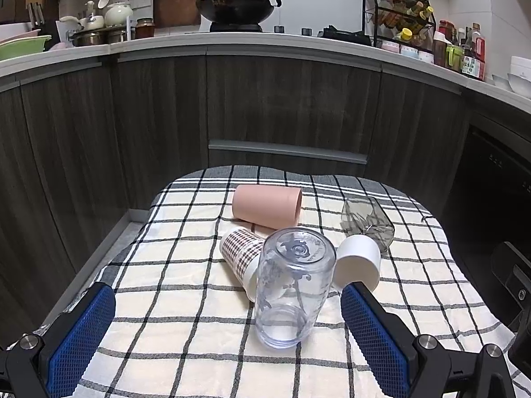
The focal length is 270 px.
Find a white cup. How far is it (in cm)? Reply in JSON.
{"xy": [358, 253], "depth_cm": 30.6}
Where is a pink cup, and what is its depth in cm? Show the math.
Position in the image: (271, 206)
Edge pixels: (265, 226), (268, 185)
Span in the image = √((268 − 265)² + (226 − 185)²) = 41 px
True span ≈ 6.7 cm
Depth = focal length × true span / span in the image = 270 × 6.7 / 41 = 44.1 cm
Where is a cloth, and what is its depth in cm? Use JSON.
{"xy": [180, 395], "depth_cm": 21.8}
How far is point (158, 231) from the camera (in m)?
0.446
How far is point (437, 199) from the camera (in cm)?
90.9
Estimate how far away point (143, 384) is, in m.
0.225
